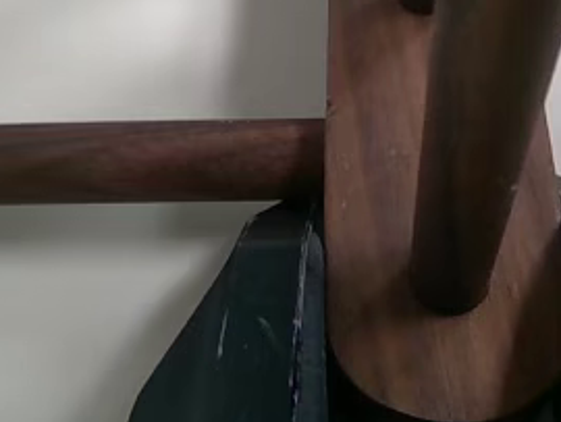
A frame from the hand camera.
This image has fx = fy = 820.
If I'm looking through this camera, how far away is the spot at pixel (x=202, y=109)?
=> 122mm
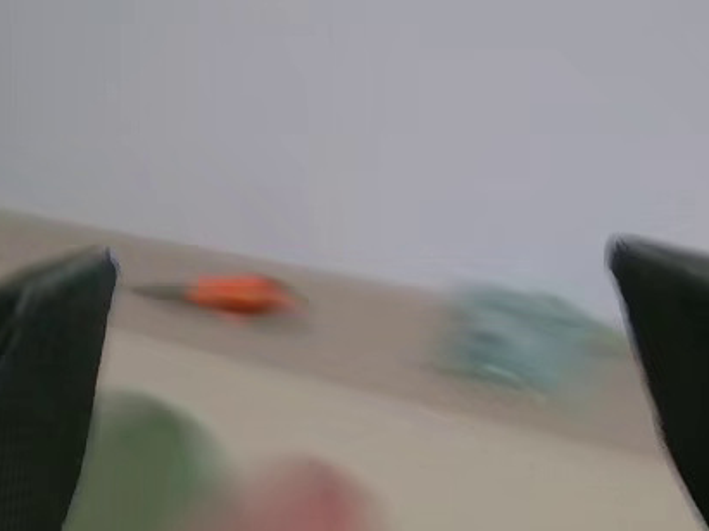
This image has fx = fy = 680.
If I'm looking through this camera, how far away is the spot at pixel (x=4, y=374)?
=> 64mm
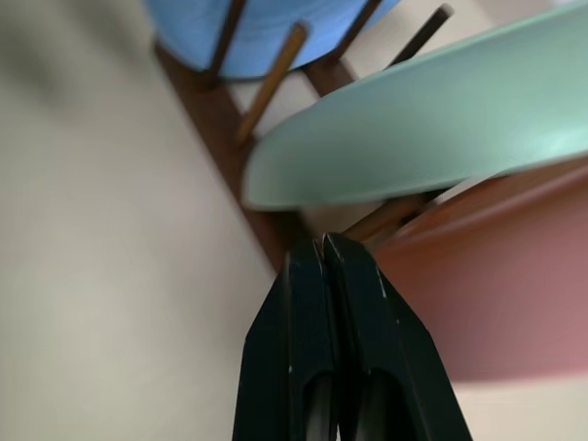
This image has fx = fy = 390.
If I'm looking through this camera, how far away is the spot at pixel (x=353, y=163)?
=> 102mm
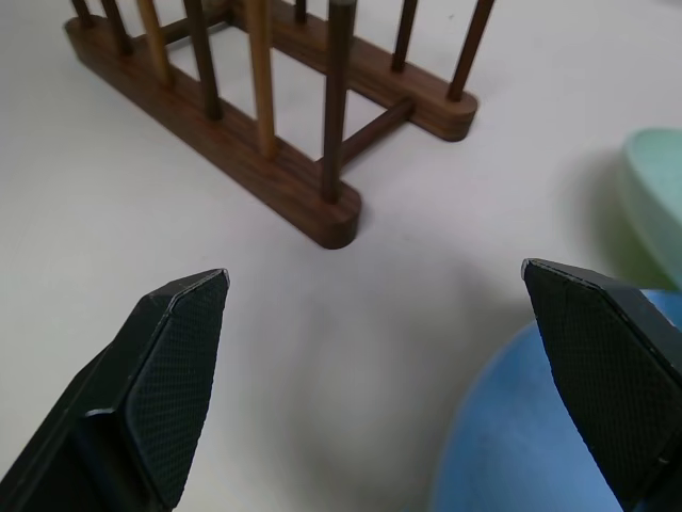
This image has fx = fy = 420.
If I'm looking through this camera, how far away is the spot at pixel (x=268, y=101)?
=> 169mm
